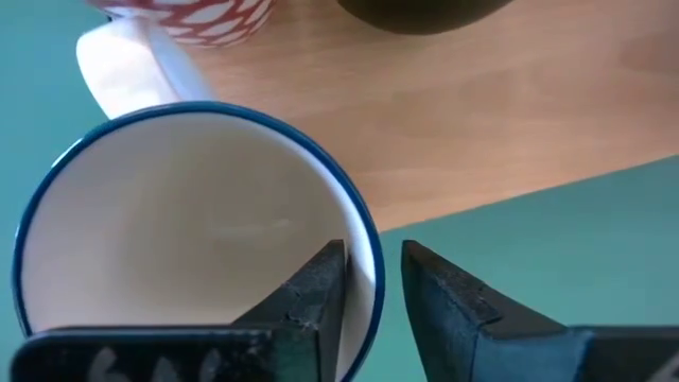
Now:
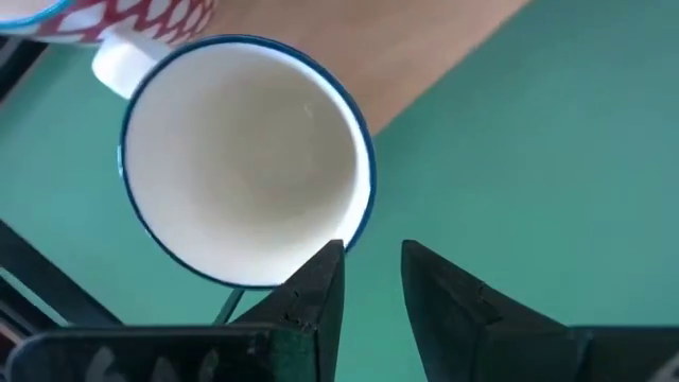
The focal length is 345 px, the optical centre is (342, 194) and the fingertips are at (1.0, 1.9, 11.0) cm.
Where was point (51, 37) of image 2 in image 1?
out of view
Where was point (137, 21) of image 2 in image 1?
[168, 18]
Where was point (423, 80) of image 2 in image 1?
[443, 207]
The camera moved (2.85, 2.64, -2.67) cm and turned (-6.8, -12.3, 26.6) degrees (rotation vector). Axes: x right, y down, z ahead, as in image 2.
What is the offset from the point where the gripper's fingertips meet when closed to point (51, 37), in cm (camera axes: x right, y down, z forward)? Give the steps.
Match in image 1: out of view, so can't triangulate
Depth ≈ 11.4 cm
Right of the camera ≈ -9.8 cm
Down from the camera ≈ -5.3 cm
Offset = (right, down, depth) - fingertips = (-9.8, -5.3, 11.4) - (1.0, 1.9, 11.0) = (-10.8, -7.2, 0.4) cm
Would closing now pinch that exact spot? no
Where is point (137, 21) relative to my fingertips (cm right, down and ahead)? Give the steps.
Match in image 1: (168, 18)
Lens distortion: small
With the camera's turn undone = (168, 18) rotated by (6.8, 12.3, -26.6) degrees = (180, 64)
Shift in x = 180 - 137 = 43 px
Pixels from centre = 180 - 342 = -162 px
Depth = (focal length * move right - pixels from centre * move ahead) / shift = (345 * 2.85 - (-162) * (-2.67)) / 43 = (983.25 - 432.54) / 43 = 550.71 / 43 = 12.8 cm
Right of the camera = (x - centre x) * depth / focal length = (137 - 342) * 12.8 / 345 = -7.6 cm
Down from the camera = (y - centre y) * depth / focal length = (21 - 194) * 12.8 / 345 = -6.4 cm
Offset = (right, down, depth) - fingertips = (-7.6, -6.4, 12.8) - (1.0, 1.9, 11.0) = (-8.6, -8.3, 1.8) cm
Would closing now pinch that exact spot? no
